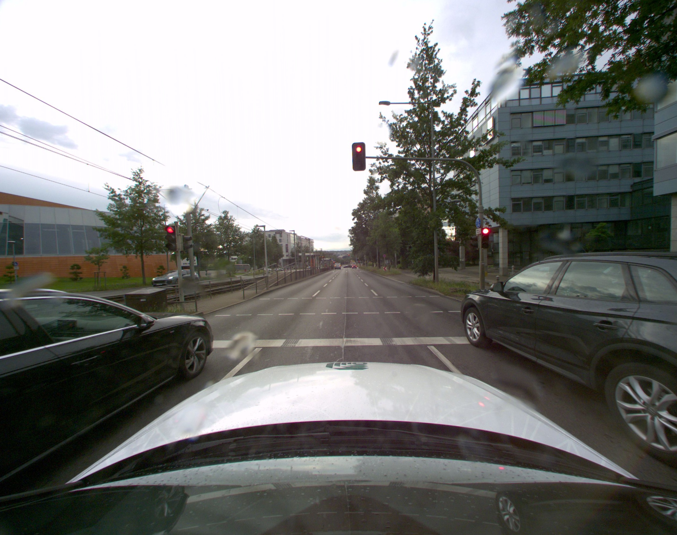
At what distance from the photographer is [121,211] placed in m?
28.8

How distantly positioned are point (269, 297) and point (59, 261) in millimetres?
44186

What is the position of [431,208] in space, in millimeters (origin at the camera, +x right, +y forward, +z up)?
(5517, 15829, 3554)

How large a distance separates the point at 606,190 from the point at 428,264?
30.0 m

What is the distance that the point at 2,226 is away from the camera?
117ft

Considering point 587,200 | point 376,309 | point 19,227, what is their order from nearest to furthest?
1. point 376,309
2. point 587,200
3. point 19,227

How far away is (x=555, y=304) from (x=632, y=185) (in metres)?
43.2

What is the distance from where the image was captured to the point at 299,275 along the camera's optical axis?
28536 mm

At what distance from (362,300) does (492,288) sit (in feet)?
24.7

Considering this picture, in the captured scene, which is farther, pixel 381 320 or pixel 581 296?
pixel 381 320

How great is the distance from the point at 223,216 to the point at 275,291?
1807 inches

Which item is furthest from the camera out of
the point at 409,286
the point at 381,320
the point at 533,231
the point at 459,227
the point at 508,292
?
the point at 533,231

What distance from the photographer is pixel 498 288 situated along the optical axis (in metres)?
3.94

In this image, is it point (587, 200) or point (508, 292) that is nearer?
point (508, 292)

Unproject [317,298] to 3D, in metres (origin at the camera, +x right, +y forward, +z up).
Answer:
(-1.21, 12.16, -1.52)

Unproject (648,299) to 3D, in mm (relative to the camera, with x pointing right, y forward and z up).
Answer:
(2594, 2148, -282)

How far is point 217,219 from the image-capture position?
5441 centimetres

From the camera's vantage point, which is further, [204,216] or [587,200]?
[204,216]

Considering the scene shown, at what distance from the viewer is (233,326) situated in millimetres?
6645

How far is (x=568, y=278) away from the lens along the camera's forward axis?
3.10 m

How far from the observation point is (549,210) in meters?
30.8

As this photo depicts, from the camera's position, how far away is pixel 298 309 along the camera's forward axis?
9.08 m

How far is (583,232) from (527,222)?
17.6ft
